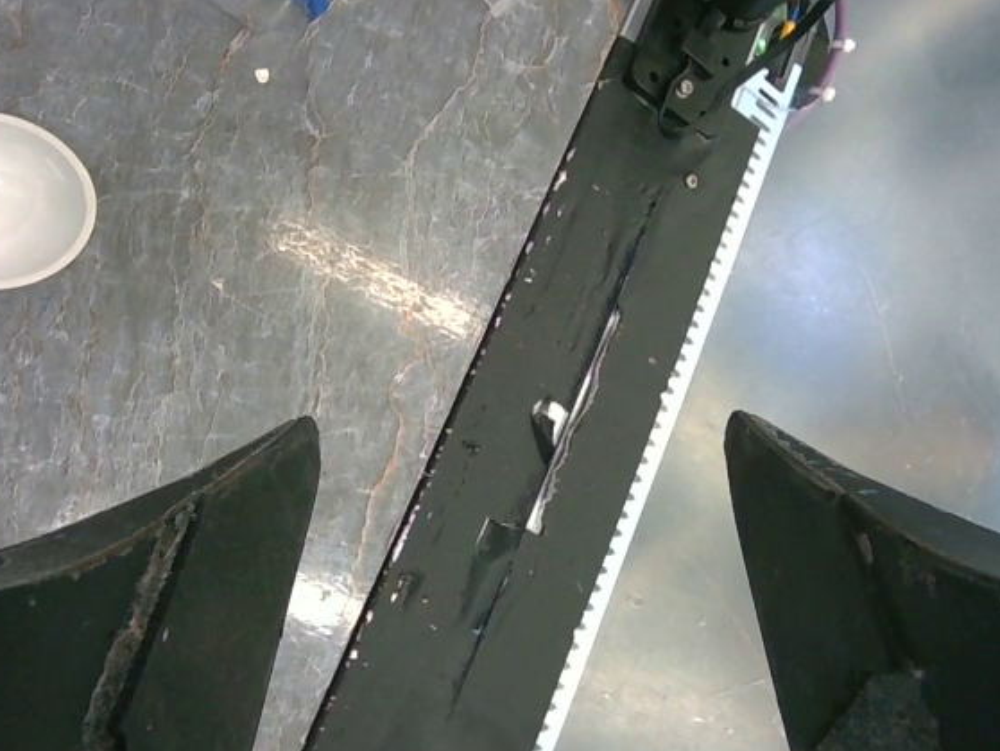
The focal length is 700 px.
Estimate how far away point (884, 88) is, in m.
0.504
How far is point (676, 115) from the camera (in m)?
0.411
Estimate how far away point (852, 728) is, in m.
0.091
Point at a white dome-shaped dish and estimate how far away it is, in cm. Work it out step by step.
Location: (20, 192)
Endpoints: (21, 120), (21, 285)
Apparent span = 285 - 120 = 165 px
Real span ≈ 6.2 cm
Distance = focal length * real span / apparent span = 700 * 6.2 / 165 = 26.3 cm
